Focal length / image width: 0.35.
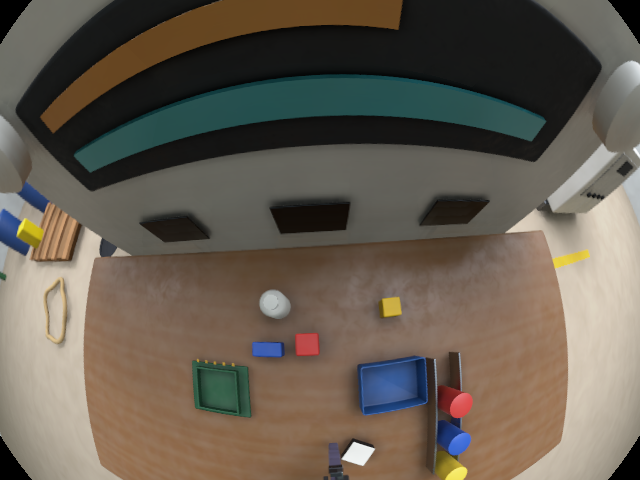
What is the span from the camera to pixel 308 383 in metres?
0.39

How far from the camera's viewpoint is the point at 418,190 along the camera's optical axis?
421 mm

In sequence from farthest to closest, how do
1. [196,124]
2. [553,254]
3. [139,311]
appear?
[553,254] → [139,311] → [196,124]

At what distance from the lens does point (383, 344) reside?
1.384ft

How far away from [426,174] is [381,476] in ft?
2.14

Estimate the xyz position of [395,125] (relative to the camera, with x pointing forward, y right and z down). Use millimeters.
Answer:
(264, 101, -153)

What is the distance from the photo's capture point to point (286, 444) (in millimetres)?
334

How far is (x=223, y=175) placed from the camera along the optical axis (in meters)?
0.35

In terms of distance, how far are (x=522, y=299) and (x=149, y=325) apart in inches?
39.42

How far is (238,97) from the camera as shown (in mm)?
199

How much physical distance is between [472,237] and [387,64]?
505 mm

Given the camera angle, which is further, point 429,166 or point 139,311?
point 139,311

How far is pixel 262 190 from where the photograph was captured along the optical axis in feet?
1.31

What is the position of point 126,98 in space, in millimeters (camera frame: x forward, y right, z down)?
(167, -240, -176)

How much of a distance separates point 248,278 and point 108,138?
397 mm

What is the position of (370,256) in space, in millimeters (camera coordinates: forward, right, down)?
(501, 114, 37)

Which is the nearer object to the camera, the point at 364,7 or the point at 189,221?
the point at 364,7

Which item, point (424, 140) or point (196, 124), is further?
point (424, 140)

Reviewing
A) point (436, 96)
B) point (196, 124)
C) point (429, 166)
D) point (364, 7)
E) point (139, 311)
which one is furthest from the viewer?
point (139, 311)

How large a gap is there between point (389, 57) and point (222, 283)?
0.52 m

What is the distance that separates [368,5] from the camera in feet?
0.37

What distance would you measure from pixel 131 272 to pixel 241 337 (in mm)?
406

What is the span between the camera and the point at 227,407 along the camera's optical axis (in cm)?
36.1
